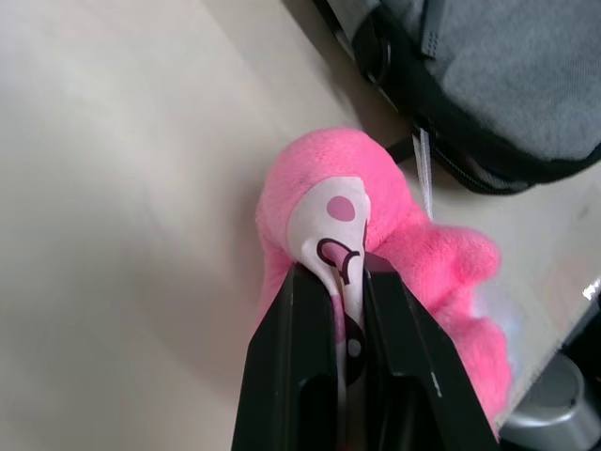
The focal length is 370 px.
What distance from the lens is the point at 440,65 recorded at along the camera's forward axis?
148 millimetres

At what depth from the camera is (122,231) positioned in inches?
4.45

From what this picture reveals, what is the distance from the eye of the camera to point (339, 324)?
0.223 ft

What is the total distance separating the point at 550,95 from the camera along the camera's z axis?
160 millimetres

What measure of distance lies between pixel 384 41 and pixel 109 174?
113 mm

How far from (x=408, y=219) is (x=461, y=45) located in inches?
3.54

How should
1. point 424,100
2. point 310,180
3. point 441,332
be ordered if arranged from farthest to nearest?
point 424,100 → point 310,180 → point 441,332

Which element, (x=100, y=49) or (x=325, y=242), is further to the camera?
(x=100, y=49)

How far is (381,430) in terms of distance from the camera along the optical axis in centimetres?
6.0

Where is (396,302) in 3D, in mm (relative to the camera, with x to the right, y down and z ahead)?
(18, 14, 68)

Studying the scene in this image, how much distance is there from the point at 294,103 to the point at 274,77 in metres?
0.013

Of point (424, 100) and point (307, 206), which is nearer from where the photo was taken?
point (307, 206)

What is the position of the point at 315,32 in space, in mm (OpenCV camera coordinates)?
(6, -81, 155)

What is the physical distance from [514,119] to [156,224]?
0.472 ft

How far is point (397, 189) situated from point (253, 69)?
74 mm

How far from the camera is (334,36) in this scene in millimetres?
159

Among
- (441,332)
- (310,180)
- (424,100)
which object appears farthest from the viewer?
(424,100)

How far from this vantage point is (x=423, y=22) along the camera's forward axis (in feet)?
0.478

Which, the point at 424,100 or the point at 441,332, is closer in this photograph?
the point at 441,332

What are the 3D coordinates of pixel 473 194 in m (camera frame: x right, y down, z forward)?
(0.085, -0.016, 0.183)

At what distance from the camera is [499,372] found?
0.292 ft

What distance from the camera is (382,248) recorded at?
0.107 m

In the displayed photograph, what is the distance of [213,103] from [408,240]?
8.2 centimetres
